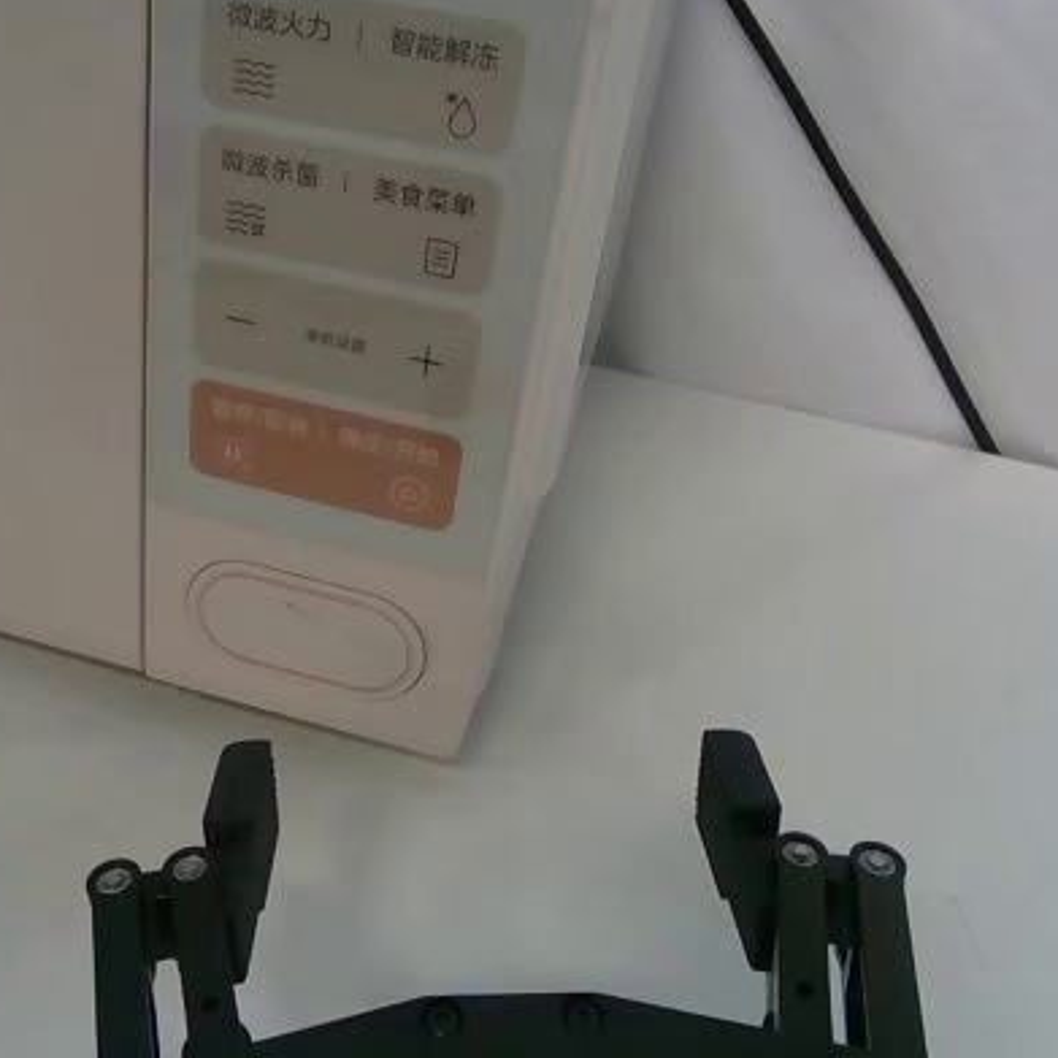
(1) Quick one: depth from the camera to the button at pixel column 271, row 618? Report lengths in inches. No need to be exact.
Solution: roughly 10 in
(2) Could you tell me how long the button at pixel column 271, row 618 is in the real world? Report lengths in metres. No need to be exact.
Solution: roughly 0.06 m
